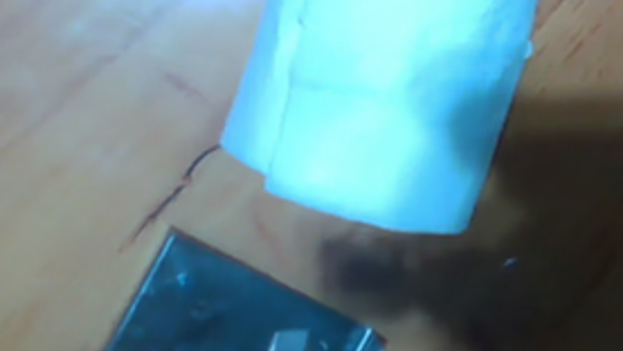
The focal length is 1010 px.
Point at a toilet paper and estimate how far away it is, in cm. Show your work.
Location: (392, 43)
Opposite edges: (263, 13), (510, 95)
Size in the image = √((510 - 263)² + (95 - 13)²) = 260 px
True size ≈ 9.0 cm
Distance from the camera = focal length × true size / size in the image = 1010 × 9.0 / 260 = 35.0 cm
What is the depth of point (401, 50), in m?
0.326
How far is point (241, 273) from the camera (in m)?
0.421
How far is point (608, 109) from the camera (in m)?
0.427
